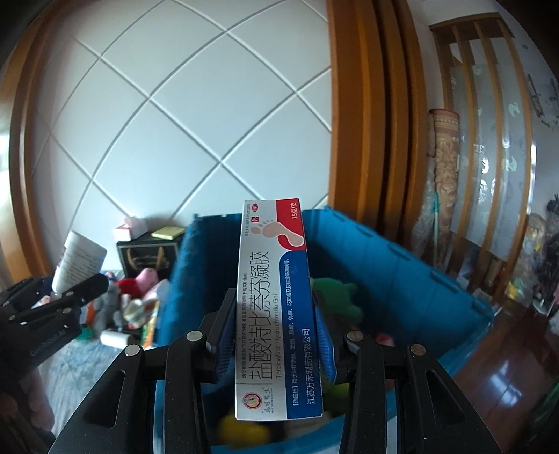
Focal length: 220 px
Input: Which is nearer to us in this shot, the spot at pixel [426, 284] or the spot at pixel [211, 274]?
Output: the spot at pixel [426, 284]
Input: What's the additional depth of the spot at pixel [400, 75] compared with the spot at pixel [136, 311]?
Output: about 15 cm
Input: How far back from the lens is the spot at pixel [184, 363]?
Output: about 6 cm
Input: Range to the spot at pixel [312, 162]?
Output: about 85 cm
Input: does the spot at pixel [185, 74] exceed 20 cm in distance from the camera
True or false?
Output: true
